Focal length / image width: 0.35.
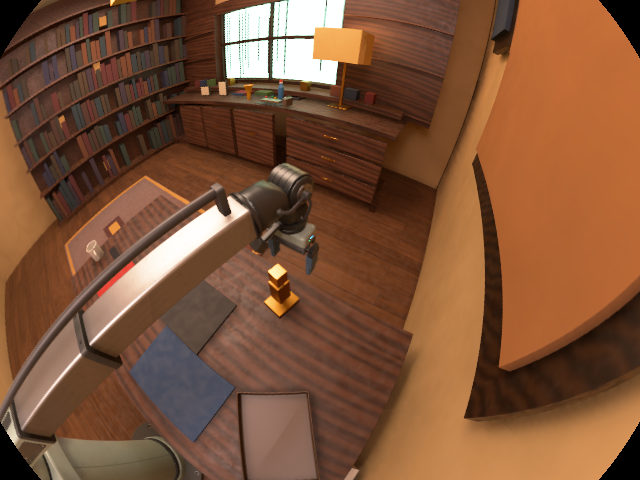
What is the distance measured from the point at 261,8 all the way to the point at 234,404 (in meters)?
3.31

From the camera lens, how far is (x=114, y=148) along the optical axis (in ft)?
6.68

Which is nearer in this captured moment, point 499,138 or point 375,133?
point 499,138

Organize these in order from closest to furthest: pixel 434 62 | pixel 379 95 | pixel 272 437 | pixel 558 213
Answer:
pixel 558 213 → pixel 272 437 → pixel 434 62 → pixel 379 95

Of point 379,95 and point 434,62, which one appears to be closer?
point 434,62

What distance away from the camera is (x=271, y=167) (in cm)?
227.1

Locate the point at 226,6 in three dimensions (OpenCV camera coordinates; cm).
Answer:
(-115.1, -287.5, 144.6)

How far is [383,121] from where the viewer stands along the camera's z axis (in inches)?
62.36

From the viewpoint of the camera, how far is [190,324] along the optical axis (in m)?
0.71

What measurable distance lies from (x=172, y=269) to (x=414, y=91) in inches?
81.50

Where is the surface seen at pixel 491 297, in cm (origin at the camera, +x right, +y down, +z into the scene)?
(38.1, 12.8, 37.8)

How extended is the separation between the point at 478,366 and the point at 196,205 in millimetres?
540

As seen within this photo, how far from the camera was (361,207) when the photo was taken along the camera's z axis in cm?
202.7

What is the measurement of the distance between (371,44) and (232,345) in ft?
6.99

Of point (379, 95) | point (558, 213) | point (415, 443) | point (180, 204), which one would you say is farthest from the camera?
point (180, 204)

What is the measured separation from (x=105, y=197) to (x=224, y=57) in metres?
2.47

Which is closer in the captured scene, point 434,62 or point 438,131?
point 434,62

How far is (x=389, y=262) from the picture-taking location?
162.4cm

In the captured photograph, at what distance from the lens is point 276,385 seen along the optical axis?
63.0 centimetres

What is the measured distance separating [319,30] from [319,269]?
1.81 m

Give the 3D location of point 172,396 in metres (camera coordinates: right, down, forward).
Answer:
(-0.522, 0.553, 0.522)

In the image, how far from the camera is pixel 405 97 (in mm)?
1565

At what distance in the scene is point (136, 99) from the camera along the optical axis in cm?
186.7
